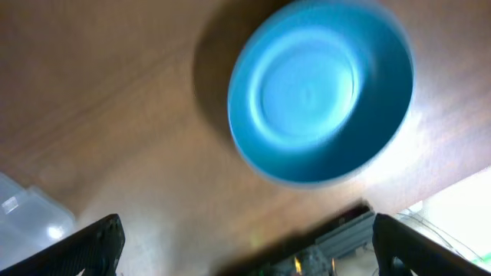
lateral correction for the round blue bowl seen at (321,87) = right
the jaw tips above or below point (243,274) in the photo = above
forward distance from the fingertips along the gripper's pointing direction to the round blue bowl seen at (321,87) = 22.7 cm
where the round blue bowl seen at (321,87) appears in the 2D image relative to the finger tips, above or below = above
